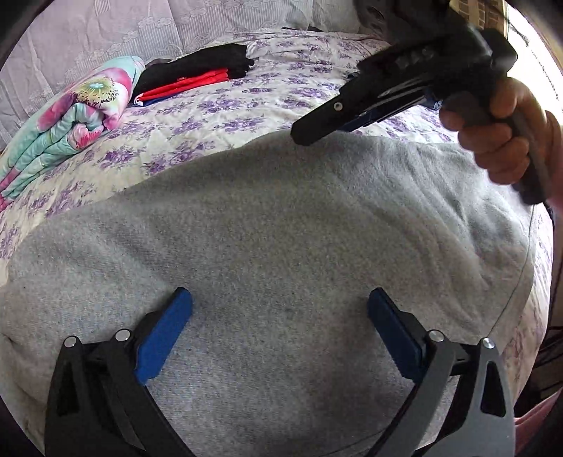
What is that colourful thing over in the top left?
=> It is a bundled, soft-looking cloth in mint green and pink with a flower pattern, possibly a blanket.
Is the surface at (x=367, y=257) nearer the camera than the surface at (x=293, y=83), or is it the reverse?
=> the surface at (x=367, y=257)
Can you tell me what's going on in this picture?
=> Someone is using hand-held grippers over a large piece of fabric spread out on a bed, with folded items towards the back.
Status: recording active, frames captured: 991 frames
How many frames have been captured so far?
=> So far, 991 frames have been captured.
Given the point at (x=274, y=239) and the surface at (x=346, y=54), return the one closer to the camera.
=> the point at (x=274, y=239)
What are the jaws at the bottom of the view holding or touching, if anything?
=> Open, at the grey fabric
